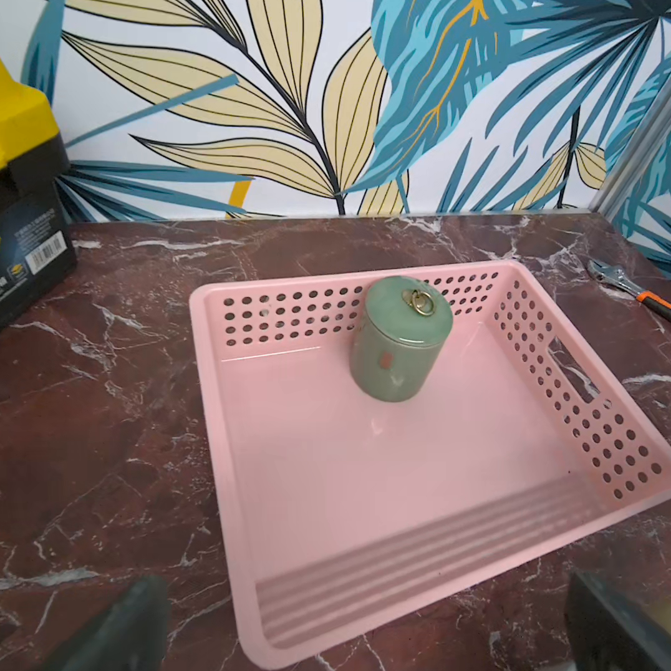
Question for the scene: gripper goes 9.7cm ahead in its facing direction — is the pink basket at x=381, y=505 still beyond it? (Y/N) Answer: Y
The olive canister at x=401, y=336 right of the gripper? (Y/N) Answer: Y
Forward distance along the gripper's axis, fingertips to the olive canister at x=401, y=336? Report lengths in centimeters. Digits only. Answer: 25.2
What is the lateral distance, with direction, from the gripper tips to the pink basket? Report lengths in centimeters. Digits only. Count right as positive. Answer: 1.3
